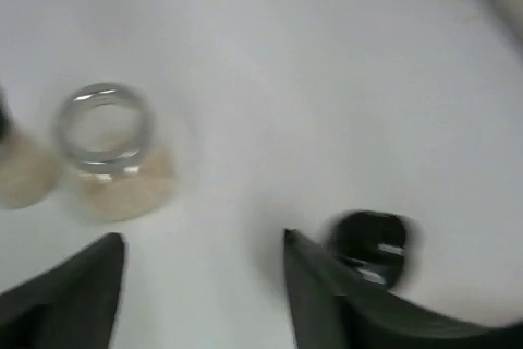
### How much is the width of the silver lid @ [125, 155]?
roughly 6.7 cm

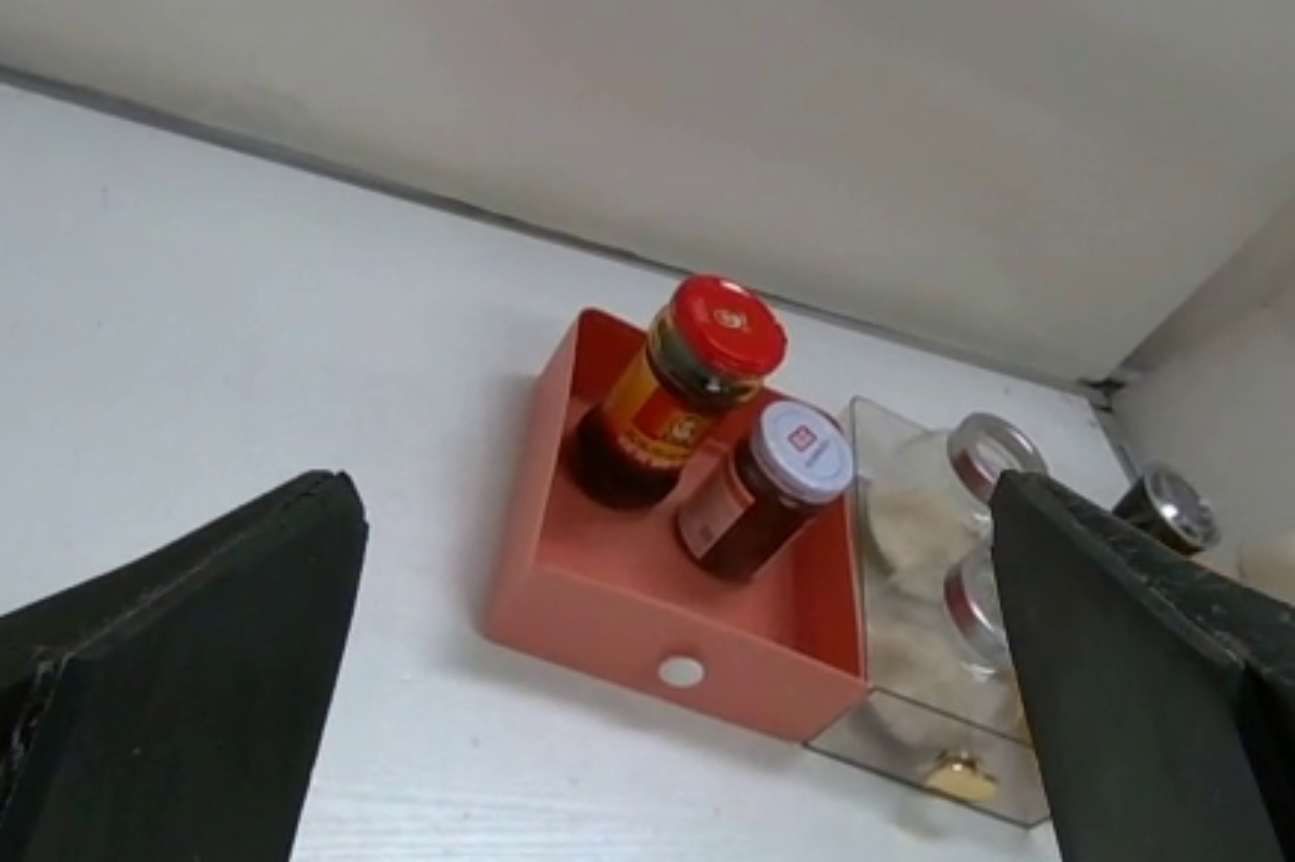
### How much is the width of the red-lidded dark jar @ [715, 343]?
roughly 5.5 cm

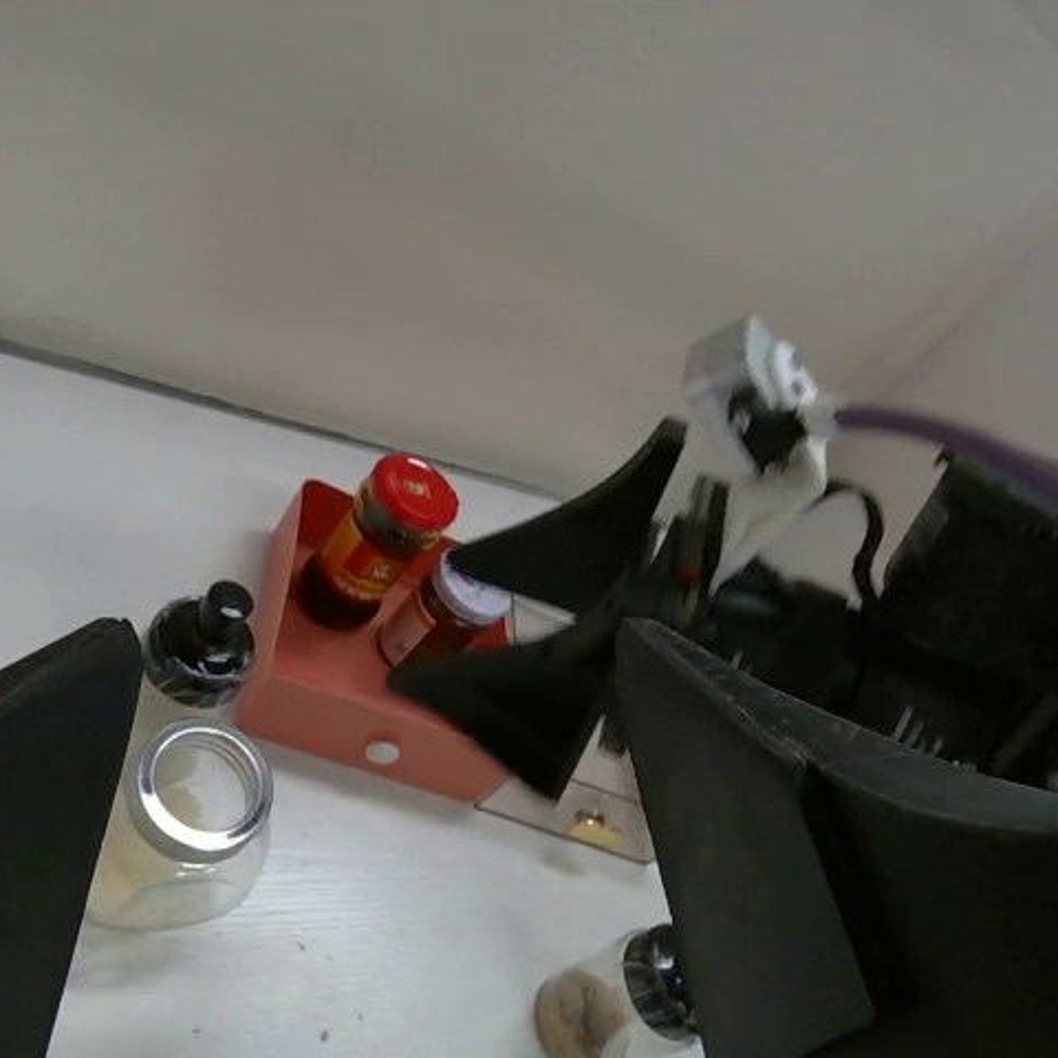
### How much is the width of the red-lid jar @ [406, 501]?
roughly 5.5 cm

